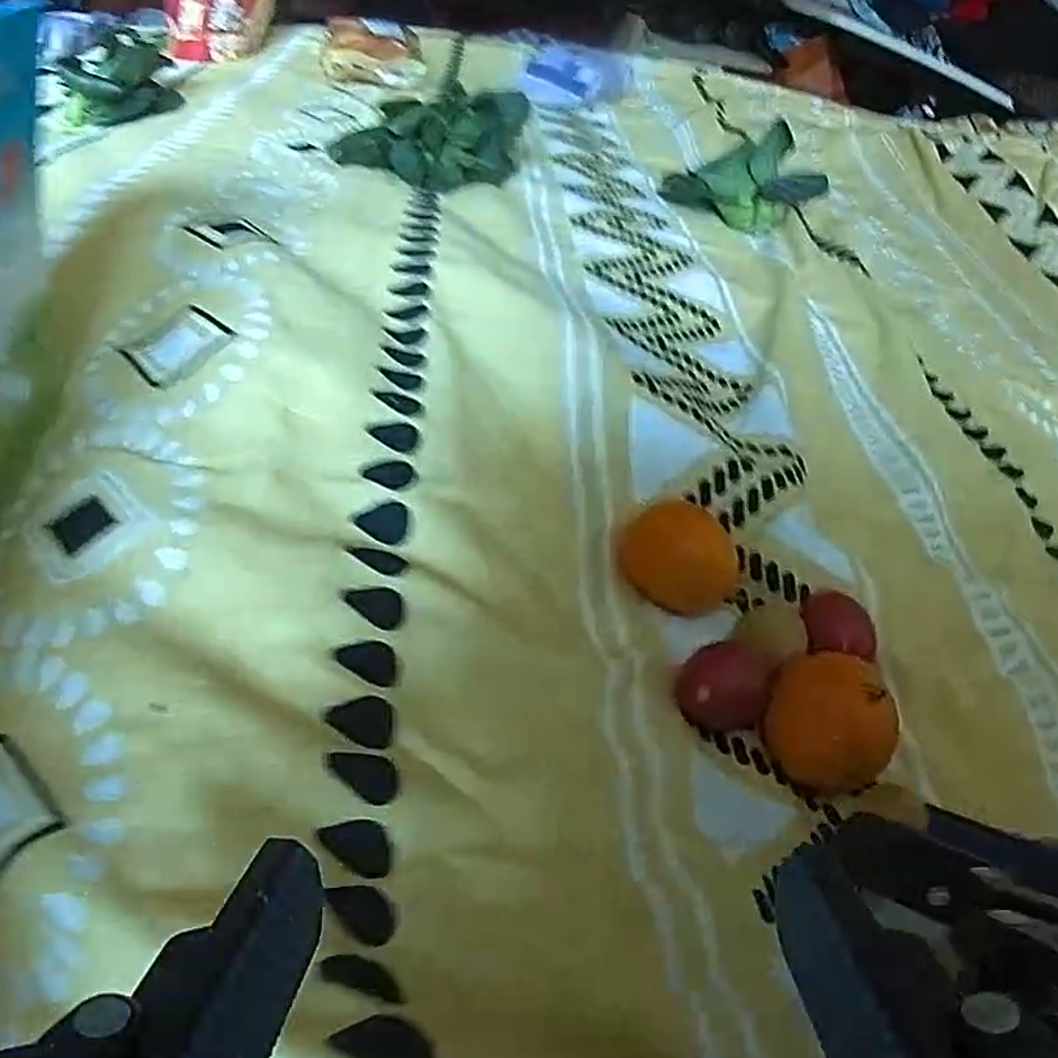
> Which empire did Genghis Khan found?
The Mongol Empire
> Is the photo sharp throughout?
No, it looks rather soft, and the far items and left edge are blurry.
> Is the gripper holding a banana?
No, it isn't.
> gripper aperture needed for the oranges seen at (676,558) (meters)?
0.035
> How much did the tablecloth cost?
Can't tell from a photo.
